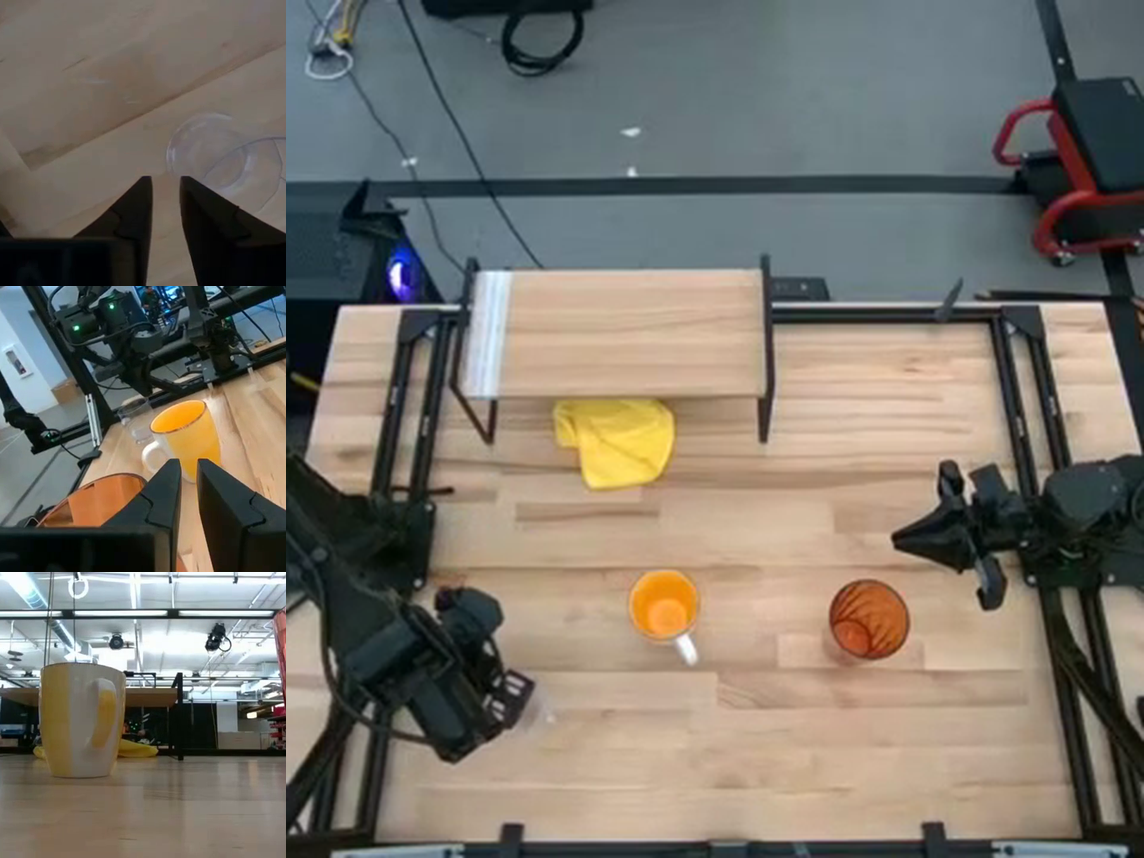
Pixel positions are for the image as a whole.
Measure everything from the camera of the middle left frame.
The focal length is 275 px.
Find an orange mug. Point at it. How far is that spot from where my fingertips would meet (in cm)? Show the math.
Where the fingertips would meet: at (192, 468), depth ≈ 10.9 cm
Orange mug: at (185, 437), depth ≈ 35.6 cm
Ahead = object depth - fingertip depth = 35.6 - 10.9 = 24.7 cm
Right of the fingertips ≈ 1.5 cm
Down from the fingertips ≈ 0.2 cm
Total distance = √(ahead² + right² + down²) = √(24.7² + 1.5² + 0.2²) = 24.7 cm
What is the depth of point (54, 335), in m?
0.687
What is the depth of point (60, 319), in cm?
48.5
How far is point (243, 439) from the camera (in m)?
0.457
